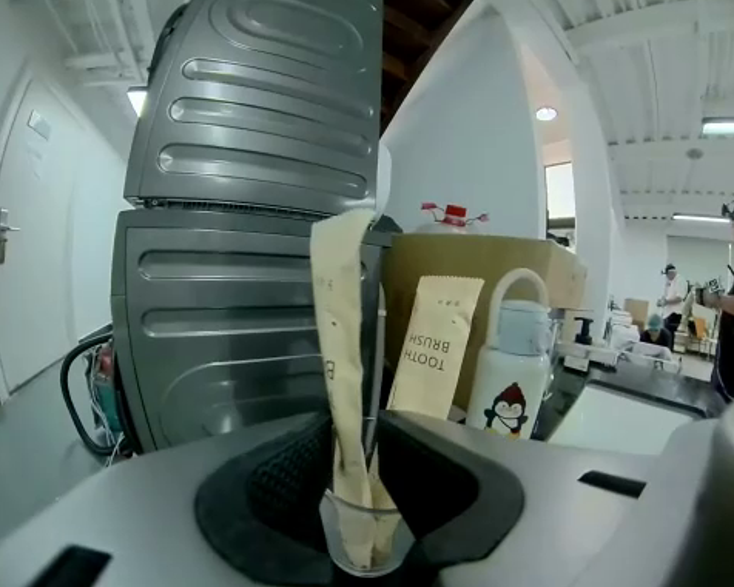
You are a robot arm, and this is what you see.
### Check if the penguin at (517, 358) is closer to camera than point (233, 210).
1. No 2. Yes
2

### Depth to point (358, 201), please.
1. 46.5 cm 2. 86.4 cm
1

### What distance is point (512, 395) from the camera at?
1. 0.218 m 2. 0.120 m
1

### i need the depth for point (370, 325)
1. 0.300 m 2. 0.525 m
2

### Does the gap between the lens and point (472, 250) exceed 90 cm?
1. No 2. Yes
1

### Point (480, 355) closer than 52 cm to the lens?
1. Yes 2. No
1

